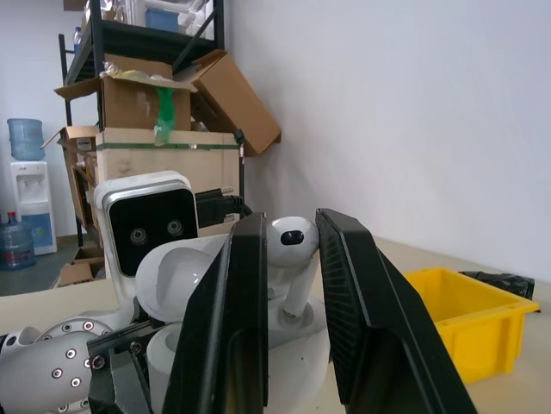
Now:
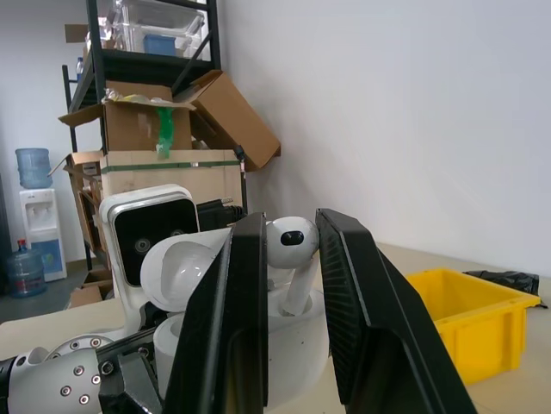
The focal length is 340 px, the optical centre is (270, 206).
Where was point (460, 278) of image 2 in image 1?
[457, 278]
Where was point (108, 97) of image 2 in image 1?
[106, 71]
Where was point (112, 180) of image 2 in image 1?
[107, 158]
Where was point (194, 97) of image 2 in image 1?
[195, 77]
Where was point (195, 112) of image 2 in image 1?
[196, 93]
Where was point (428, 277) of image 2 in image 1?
[426, 276]
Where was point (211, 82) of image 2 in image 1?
[214, 62]
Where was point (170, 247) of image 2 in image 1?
moved
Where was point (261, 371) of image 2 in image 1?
on the gripper
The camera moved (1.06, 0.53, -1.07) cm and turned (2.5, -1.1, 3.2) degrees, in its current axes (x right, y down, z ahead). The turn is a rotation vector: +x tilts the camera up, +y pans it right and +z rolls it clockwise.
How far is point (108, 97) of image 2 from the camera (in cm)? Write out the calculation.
Match in image 1: (106, 71)
Lens distortion: small
Corrected for the turn = (106, 71) rotated by (-2.5, 1.1, -3.2) degrees = (110, 98)
Shift in x = 110 - 108 = 2 px, too small to triangulate
Estimated depth ≈ 100.9 cm
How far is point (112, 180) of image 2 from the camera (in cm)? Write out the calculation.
Match in image 1: (107, 158)
Lens distortion: small
Corrected for the turn = (107, 158) rotated by (-2.5, 1.1, -3.2) degrees = (114, 182)
Shift in x = 114 - 112 = 2 px, too small to triangulate
Estimated depth ≈ 100.0 cm
